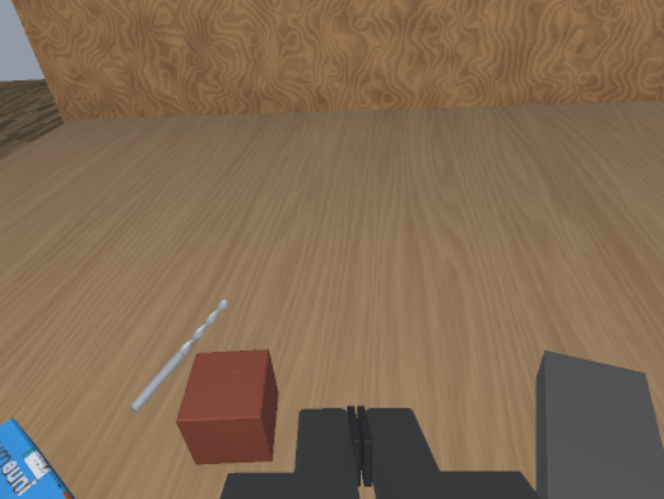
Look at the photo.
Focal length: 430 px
* **the drill bit at [175, 361] along-axis distance ahead of gripper:** 7.9 cm.
* **the block at [596, 433] along-axis offset from the gripper tips:** 2.2 cm.
* **left or right from the gripper to the cube at [229, 407]:** Left.
